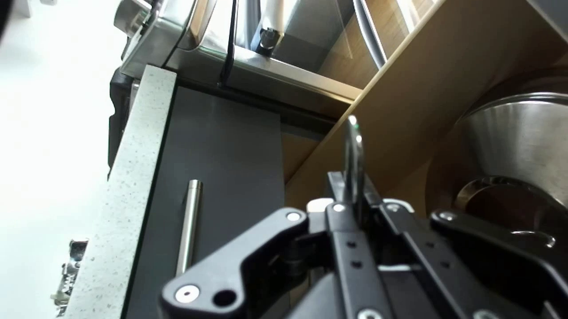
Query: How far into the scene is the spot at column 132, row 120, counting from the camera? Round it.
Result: 37 centimetres
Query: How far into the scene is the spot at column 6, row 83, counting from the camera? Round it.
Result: 104 centimetres
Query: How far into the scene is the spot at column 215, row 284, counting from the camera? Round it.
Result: 9 centimetres
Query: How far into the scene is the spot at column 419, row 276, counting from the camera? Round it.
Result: 9 centimetres
